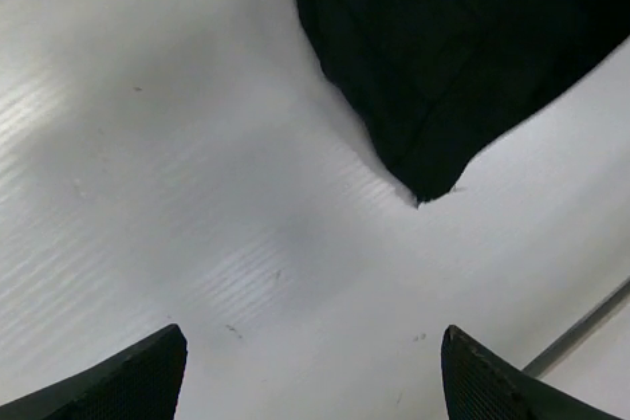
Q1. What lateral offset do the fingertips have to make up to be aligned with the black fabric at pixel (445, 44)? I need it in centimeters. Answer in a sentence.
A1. Relative to the jaws, the side-to-side position of the black fabric at pixel (445, 44) is 6.4 cm to the right.

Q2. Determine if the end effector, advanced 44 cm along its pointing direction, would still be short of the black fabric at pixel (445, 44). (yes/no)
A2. no

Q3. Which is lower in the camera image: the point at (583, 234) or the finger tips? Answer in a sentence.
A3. The finger tips are lower in the camera image.

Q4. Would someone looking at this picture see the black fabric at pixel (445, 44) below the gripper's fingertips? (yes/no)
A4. No.

